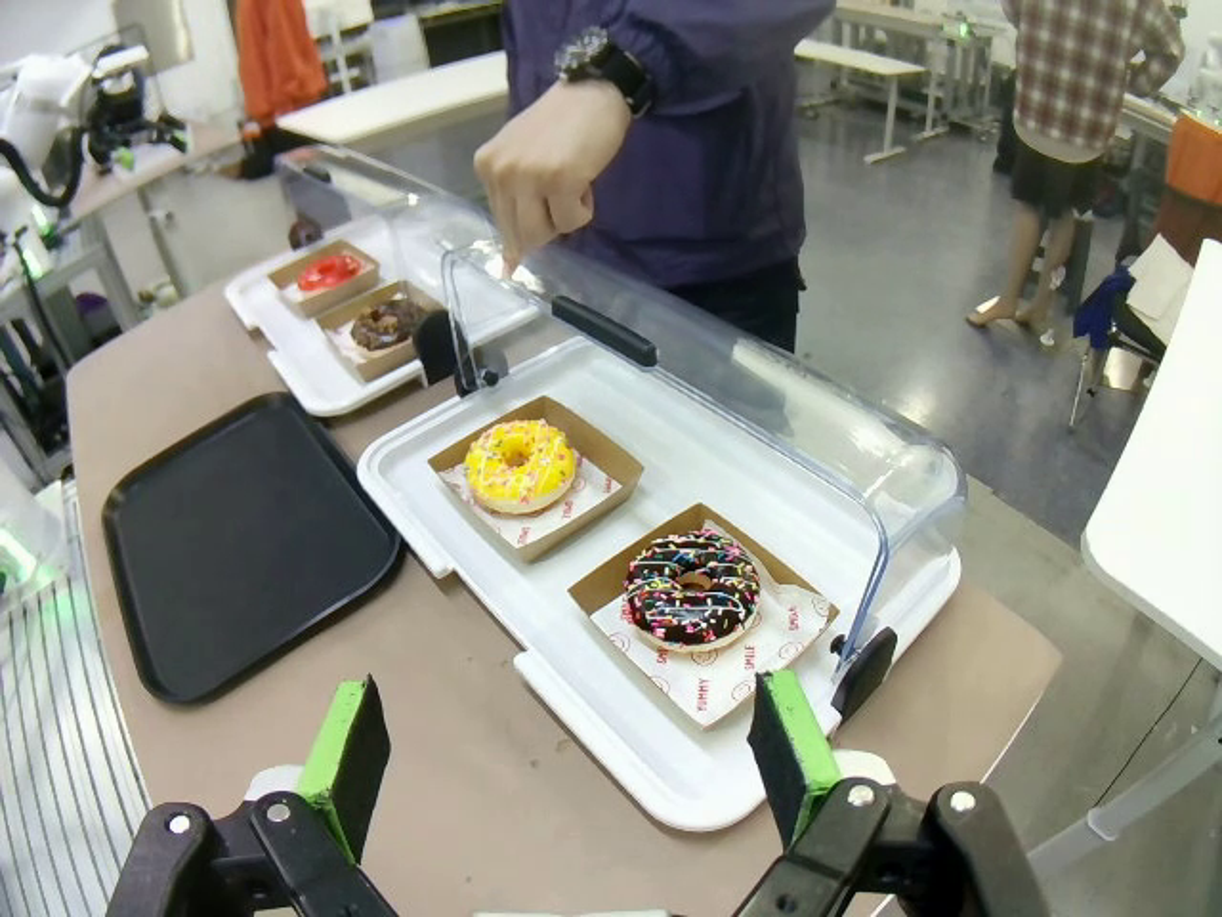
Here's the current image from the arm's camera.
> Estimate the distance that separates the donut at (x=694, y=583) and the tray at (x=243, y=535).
41.4 centimeters
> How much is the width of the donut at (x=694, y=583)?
9.0 centimeters
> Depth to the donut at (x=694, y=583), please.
45.9 centimeters
